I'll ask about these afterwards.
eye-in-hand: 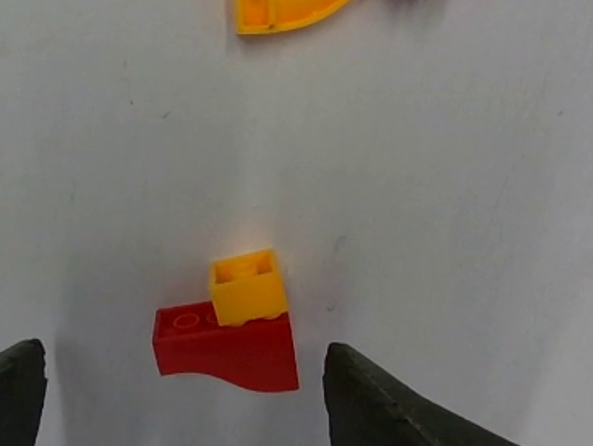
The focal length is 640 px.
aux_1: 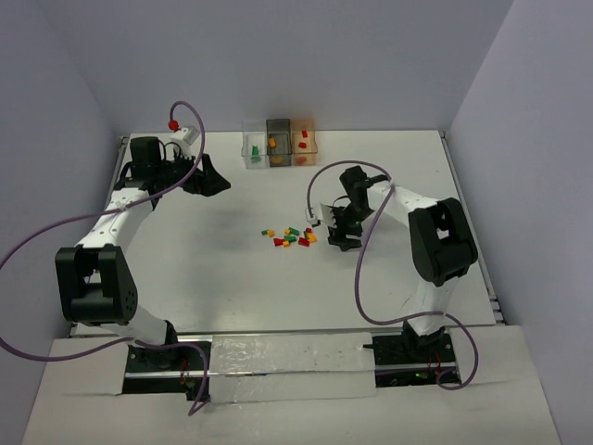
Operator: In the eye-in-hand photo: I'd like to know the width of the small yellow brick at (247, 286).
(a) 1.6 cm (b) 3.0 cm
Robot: a
